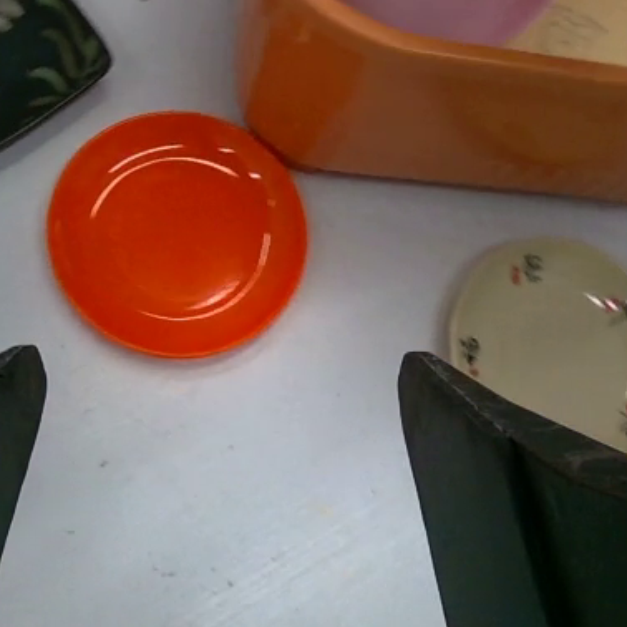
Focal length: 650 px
**Question:** Guess how far the beige plate seen at (554, 327) is from the lens. No need to be exact. Tell me briefly.
**Answer:** I'd say 42cm.

**Question:** I'm curious how wide the red-orange plate seen at (178, 218) is. No need to be exact. Tell me briefly.
**Answer:** 15cm or so.

**Question:** How distant is the beige plate seen at (554, 327) from the red-orange plate seen at (178, 218)? No need to be exact. Tell me briefly.
**Answer:** Roughly 25cm in a straight line.

